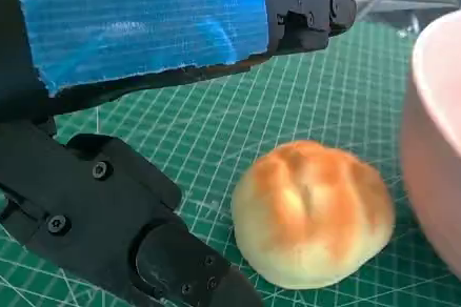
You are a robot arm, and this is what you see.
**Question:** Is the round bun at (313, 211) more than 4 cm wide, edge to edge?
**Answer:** yes

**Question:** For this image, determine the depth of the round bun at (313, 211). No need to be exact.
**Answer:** 18 cm

